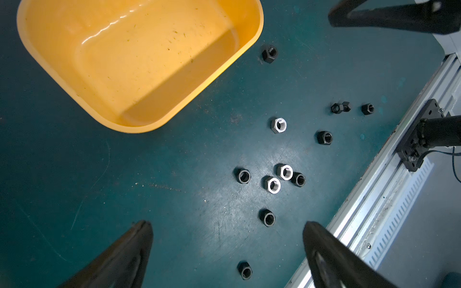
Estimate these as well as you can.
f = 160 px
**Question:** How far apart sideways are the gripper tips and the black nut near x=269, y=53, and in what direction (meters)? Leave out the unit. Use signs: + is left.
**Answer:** -0.075

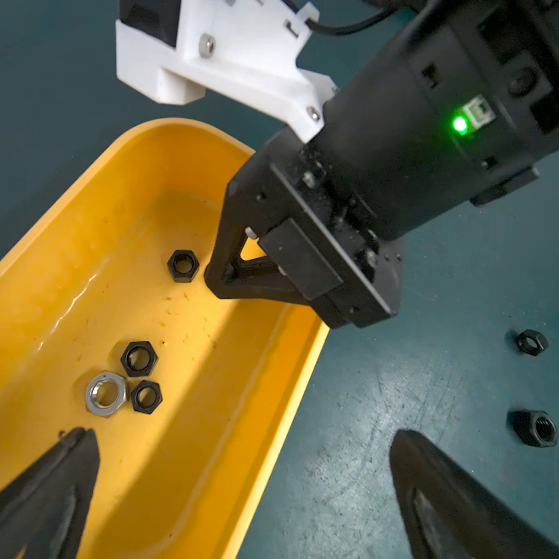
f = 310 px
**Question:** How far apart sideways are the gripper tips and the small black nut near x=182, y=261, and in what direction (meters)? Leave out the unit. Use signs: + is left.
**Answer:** +0.047

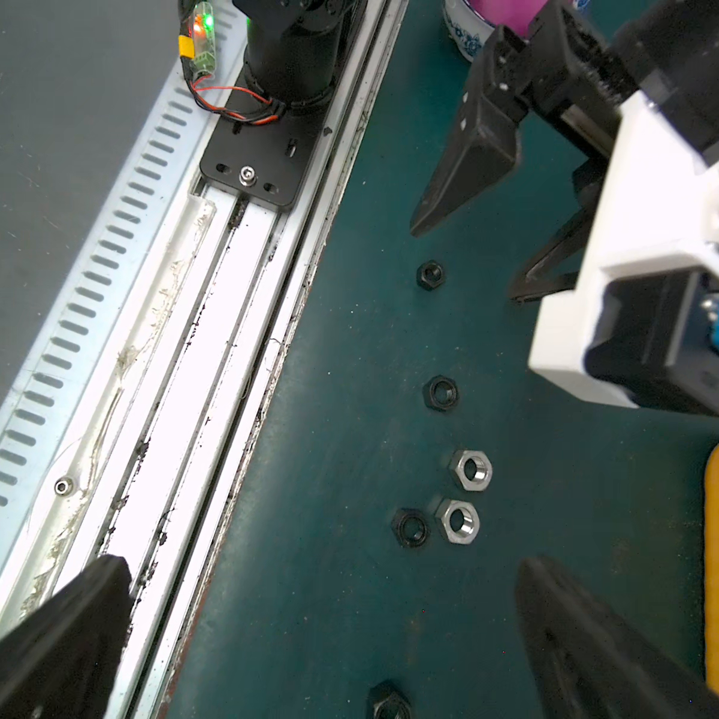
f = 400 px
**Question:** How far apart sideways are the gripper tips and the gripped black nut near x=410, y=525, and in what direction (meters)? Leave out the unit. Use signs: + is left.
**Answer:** -0.061

